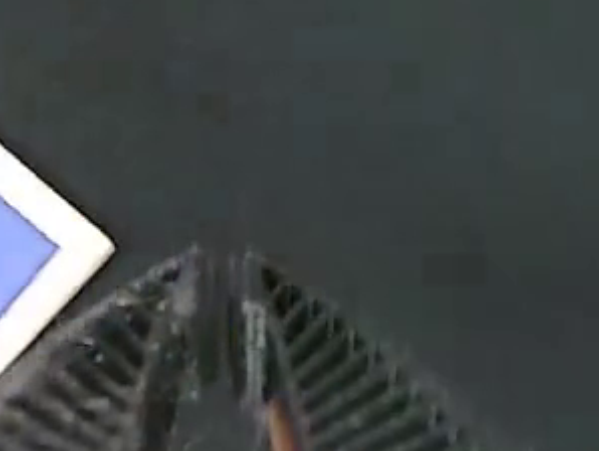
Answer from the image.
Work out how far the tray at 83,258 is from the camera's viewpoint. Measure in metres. It's roughly 0.270 m from the lens.
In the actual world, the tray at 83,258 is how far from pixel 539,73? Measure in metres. Roughly 0.159 m in a straight line.
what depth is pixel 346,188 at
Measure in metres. Somewhere near 0.289 m.
